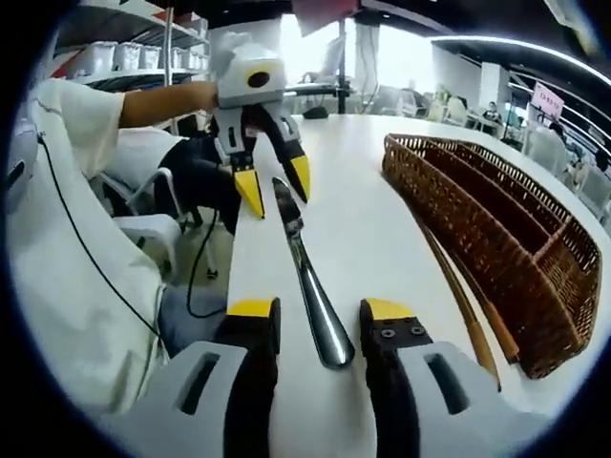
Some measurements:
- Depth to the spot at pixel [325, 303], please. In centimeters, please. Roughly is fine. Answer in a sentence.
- From where the picture was taken, the spot at pixel [325, 303] is about 12 cm away.
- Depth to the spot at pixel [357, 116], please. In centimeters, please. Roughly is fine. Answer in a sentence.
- From where the picture was taken, the spot at pixel [357, 116] is about 65 cm away.
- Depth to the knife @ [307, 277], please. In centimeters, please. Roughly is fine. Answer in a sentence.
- From where the picture was taken, the knife @ [307, 277] is about 14 cm away.
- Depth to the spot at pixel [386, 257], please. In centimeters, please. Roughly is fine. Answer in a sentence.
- From where the picture was taken, the spot at pixel [386, 257] is about 15 cm away.
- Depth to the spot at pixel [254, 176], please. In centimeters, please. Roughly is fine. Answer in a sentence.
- From where the picture was taken, the spot at pixel [254, 176] is about 19 cm away.
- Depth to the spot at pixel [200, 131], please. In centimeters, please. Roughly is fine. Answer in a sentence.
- From where the picture was taken, the spot at pixel [200, 131] is about 263 cm away.
